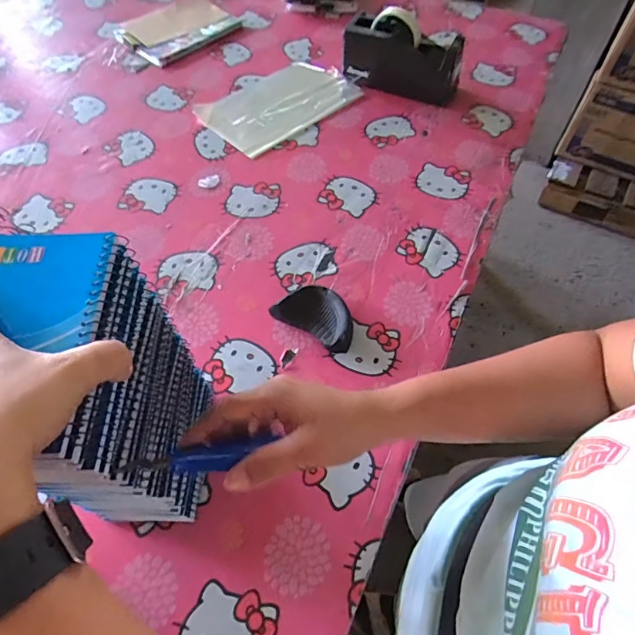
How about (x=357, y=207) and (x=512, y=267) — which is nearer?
(x=357, y=207)

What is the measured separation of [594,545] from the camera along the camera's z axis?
221mm

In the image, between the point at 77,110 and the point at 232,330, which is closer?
the point at 232,330

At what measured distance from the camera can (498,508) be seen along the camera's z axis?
338 millimetres

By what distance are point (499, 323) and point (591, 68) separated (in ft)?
3.031

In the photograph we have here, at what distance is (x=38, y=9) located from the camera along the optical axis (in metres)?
1.004

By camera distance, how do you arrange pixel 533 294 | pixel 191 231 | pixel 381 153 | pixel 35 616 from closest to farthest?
pixel 35 616 → pixel 191 231 → pixel 381 153 → pixel 533 294

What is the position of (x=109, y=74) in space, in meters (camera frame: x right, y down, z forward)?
(-0.398, -0.466, 0.878)

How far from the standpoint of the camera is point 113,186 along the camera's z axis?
0.705m

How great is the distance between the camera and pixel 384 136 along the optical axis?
30.26 inches

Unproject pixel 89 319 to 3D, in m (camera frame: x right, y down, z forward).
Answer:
(-0.124, 0.001, 0.249)

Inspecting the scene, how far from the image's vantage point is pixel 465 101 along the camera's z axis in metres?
0.812

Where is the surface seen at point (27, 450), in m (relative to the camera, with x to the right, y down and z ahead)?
(-0.115, 0.052, 0.181)

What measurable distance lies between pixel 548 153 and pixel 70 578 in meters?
2.137

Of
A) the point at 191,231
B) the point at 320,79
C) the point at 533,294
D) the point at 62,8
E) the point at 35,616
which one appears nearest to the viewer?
the point at 35,616

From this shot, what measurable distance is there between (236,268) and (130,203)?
21.2 cm

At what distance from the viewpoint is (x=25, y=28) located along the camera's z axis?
957mm

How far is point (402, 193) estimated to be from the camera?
69.4cm

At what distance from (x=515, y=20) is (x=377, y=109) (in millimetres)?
425

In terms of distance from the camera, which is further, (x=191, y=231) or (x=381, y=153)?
(x=381, y=153)

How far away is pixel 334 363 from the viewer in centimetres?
54.7

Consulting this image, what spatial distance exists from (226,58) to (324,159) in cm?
37.3

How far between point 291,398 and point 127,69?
861 mm
